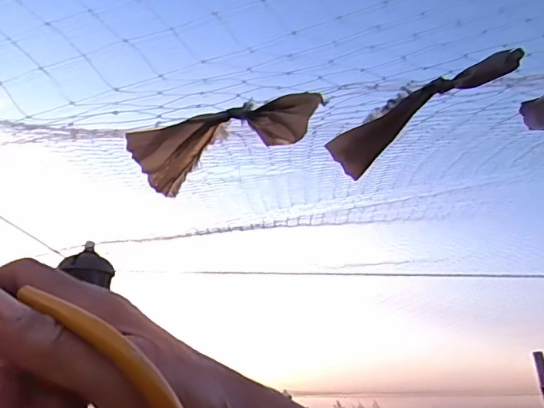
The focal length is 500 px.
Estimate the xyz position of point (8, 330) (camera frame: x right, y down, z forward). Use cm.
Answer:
(-9.5, 4.6, 17.9)

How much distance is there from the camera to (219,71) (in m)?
0.237

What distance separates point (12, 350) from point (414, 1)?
8.73 inches

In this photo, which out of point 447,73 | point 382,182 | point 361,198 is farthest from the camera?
point 361,198

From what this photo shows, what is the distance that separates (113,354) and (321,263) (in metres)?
1.128

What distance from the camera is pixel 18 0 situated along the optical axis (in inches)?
9.02

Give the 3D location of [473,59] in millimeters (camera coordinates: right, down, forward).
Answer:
(109, -78, 268)

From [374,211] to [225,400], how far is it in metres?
0.640

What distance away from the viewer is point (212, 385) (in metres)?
0.212

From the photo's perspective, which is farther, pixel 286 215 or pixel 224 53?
pixel 286 215

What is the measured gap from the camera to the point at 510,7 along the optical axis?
24.1cm

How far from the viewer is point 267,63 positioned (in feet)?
0.785

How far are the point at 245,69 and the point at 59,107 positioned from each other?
0.298ft

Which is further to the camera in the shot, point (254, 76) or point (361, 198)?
point (361, 198)

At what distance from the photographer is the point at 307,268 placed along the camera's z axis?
1346 millimetres

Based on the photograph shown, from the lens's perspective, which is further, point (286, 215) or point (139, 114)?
point (286, 215)

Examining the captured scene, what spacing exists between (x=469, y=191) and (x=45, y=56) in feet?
2.121

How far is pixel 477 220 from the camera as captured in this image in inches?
34.50

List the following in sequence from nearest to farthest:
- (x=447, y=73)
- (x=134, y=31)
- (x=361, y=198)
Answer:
(x=134, y=31), (x=447, y=73), (x=361, y=198)

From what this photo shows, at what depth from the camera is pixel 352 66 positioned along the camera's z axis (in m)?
0.255

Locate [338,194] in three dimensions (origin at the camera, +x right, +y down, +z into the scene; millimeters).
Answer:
(96, -14, 726)

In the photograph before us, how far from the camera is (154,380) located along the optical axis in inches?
7.25

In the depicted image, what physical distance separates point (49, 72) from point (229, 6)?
0.296 feet
